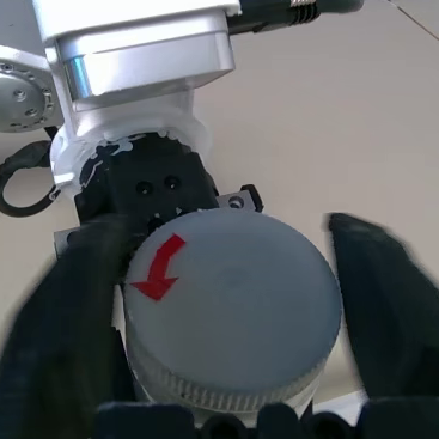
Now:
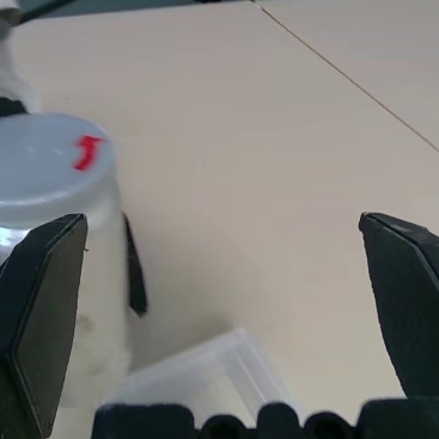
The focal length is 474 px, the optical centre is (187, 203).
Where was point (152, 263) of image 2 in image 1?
hidden
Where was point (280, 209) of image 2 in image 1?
[434, 244]
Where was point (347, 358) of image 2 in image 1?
out of view
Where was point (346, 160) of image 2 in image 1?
out of view
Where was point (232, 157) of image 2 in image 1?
[375, 178]
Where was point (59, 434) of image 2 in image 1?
out of view
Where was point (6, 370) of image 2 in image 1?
on the gripper
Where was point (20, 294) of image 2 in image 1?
on the gripper
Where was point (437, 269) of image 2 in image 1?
on the gripper
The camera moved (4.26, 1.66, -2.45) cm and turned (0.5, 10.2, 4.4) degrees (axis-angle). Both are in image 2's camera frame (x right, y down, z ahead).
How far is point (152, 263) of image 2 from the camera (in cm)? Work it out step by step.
Match in image 1: hidden, so can't triangulate
Estimated depth ≈ 34.6 cm
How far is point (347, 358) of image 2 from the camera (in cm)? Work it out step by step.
Match in image 1: out of view, so can't triangulate
Estimated depth ≈ 30.5 cm
